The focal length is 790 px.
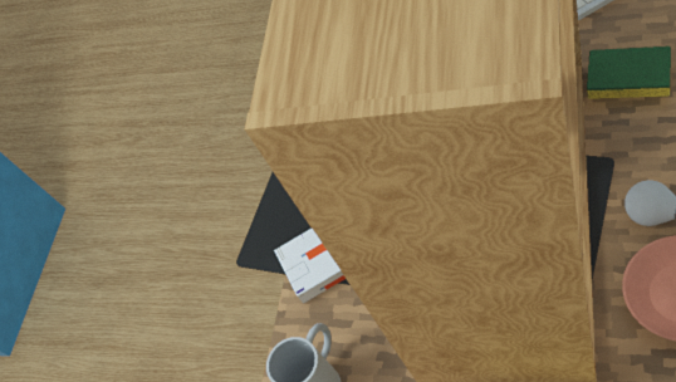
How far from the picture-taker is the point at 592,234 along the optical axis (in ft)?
3.413

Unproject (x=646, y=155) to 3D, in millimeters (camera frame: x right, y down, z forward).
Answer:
(422, -49, 1080)

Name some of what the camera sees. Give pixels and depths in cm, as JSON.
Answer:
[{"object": "sponge", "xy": [630, 72], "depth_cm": 113.1}, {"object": "bulb", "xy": [657, 205], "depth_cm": 98.0}]

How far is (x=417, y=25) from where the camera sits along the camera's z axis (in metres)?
0.556

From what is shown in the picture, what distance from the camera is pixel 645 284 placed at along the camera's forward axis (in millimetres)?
976

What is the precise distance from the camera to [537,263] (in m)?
0.672

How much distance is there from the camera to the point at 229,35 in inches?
108.40

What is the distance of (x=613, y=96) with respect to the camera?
3.743ft

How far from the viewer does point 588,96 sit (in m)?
1.153

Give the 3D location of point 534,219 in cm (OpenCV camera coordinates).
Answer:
(15.3, 2.2, 61.2)

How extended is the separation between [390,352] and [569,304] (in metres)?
0.357

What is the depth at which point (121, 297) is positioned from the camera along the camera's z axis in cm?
229.1
